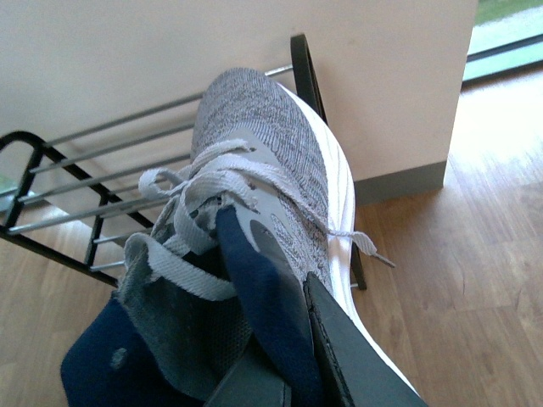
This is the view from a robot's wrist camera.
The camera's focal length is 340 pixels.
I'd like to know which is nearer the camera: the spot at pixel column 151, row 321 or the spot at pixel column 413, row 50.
spot at pixel column 151, row 321

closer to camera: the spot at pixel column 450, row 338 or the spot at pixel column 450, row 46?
spot at pixel column 450, row 46

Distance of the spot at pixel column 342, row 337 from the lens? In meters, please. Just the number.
0.070

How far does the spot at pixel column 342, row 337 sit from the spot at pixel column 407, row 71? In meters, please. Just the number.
0.542

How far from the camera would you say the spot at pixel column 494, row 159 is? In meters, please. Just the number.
0.826

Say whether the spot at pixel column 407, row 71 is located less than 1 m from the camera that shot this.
yep

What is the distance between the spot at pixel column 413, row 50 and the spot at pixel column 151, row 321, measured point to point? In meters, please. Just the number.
0.535

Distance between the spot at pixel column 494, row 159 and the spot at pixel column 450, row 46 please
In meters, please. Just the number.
0.462

